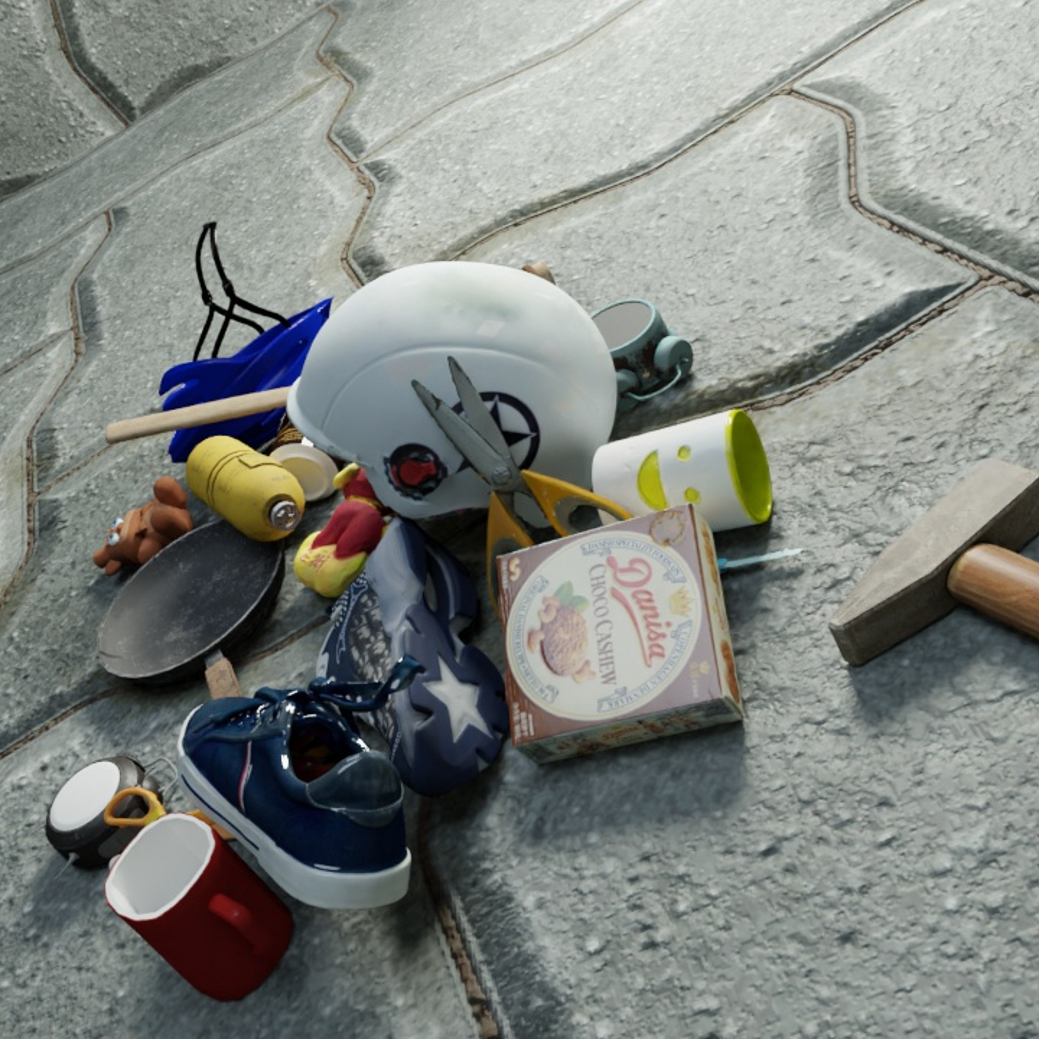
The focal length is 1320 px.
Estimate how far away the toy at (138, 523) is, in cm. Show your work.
Edge pixels: (184, 491), (105, 574)
True size ≈ 11.9 cm
Apparent size = √((184 - 105)² + (574 - 491)²) = 115 px
Distance from the camera = focal length · true size / apparent size = 1320 · 11.9 / 115 = 136.6 cm
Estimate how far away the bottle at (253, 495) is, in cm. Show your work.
Edge pixels: (195, 447), (299, 526)
True size ≈ 12.0 cm
Apparent size = √((299 - 195)² + (526 - 447)²) = 131 px
Distance from the camera = focal length · true size / apparent size = 1320 · 12.0 / 131 = 120.9 cm
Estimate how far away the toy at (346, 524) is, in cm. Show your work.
Edge pixels: (366, 472), (307, 587)
True size ≈ 11.3 cm
Apparent size = √((366 - 307)² + (587 - 472)²) = 129 px
Distance from the camera = focal length · true size / apparent size = 1320 · 11.3 / 129 = 115.6 cm
